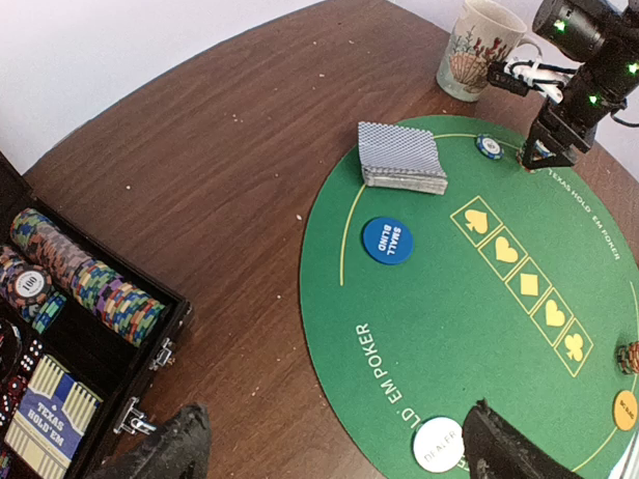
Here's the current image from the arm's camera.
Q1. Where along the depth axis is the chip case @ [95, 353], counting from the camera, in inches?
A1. 9.2

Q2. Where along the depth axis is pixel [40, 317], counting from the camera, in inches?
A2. 8.2

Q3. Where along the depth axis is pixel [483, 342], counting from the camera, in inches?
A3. 11.3

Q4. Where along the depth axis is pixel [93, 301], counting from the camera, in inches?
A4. 8.7

